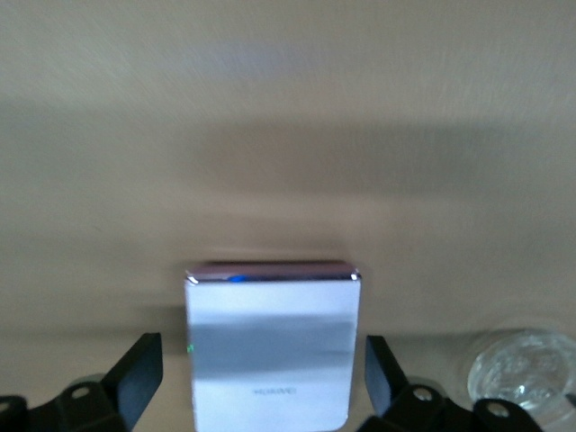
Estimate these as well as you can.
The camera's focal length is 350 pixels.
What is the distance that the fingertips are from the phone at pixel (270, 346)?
About 0.6 cm from the phone at pixel (270, 346).
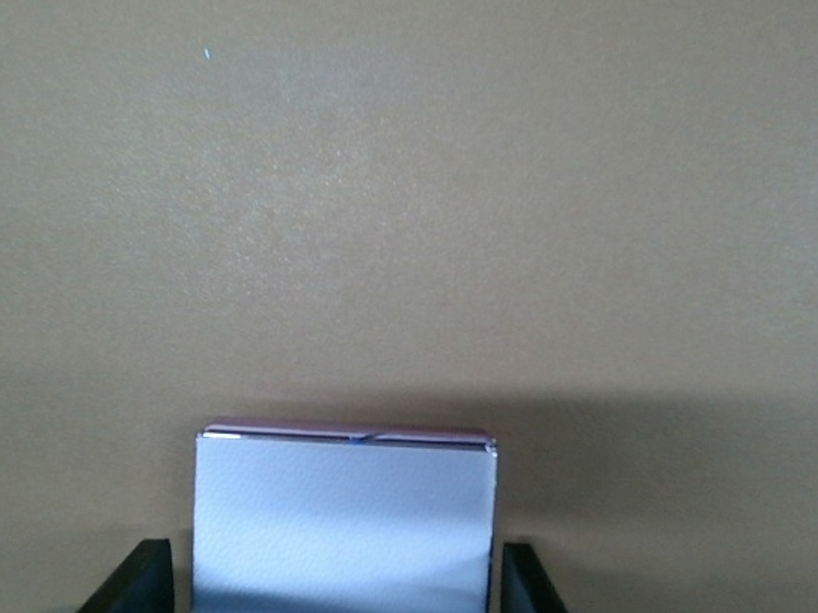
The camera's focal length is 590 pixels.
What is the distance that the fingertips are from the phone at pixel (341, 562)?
About 2.9 cm from the phone at pixel (341, 562).
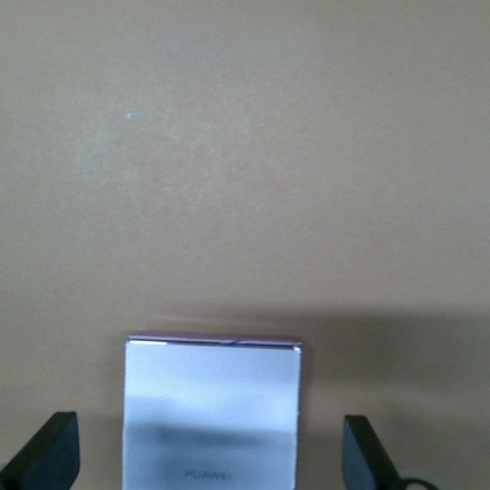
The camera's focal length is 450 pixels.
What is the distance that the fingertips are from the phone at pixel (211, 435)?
About 2.5 cm from the phone at pixel (211, 435).
